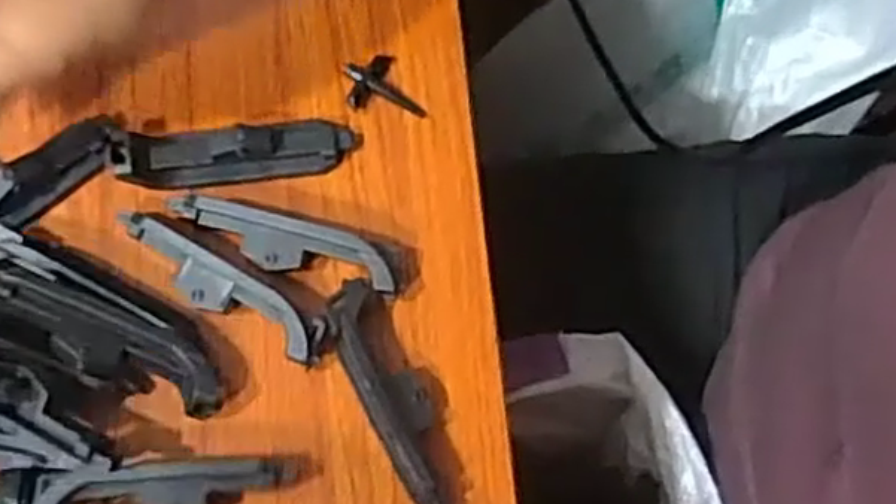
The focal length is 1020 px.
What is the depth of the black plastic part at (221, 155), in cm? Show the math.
Opposite edges: (116, 164), (359, 145)
Physical size: about 7.8 cm
Apparent size = sqrt((359 - 116)^2 + (164 - 145)^2) = 244 px
Distance from the camera = focal length * physical size / apparent size = 1020 * 7.8 / 244 = 32.6 cm
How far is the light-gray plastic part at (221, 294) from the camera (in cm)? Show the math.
Opposite edges: (120, 220), (322, 336)
Physical size: about 7.1 cm
Apparent size = sqrt((322 - 120)^2 + (336 - 220)^2) = 233 px
Distance from the camera = focal length * physical size / apparent size = 1020 * 7.1 / 233 = 31.1 cm
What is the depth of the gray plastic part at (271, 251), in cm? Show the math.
Opposite edges: (172, 209), (395, 266)
Physical size: about 7.2 cm
Apparent size = sqrt((395 - 172)^2 + (266 - 209)^2) = 230 px
Distance from the camera = focal length * physical size / apparent size = 1020 * 7.2 / 230 = 31.9 cm
